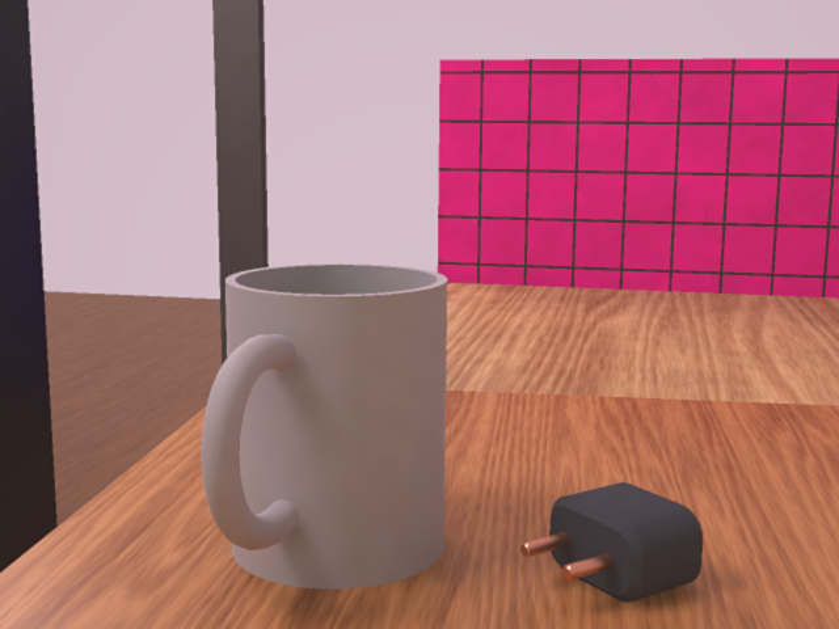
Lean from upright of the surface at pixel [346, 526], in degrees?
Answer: 0°
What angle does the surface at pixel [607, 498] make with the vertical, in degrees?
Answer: 90°
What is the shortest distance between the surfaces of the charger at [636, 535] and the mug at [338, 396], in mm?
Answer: 30mm
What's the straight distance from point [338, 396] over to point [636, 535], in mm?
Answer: 93mm
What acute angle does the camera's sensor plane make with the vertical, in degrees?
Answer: 10°
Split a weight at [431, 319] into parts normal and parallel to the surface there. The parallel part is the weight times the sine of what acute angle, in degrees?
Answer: 90°
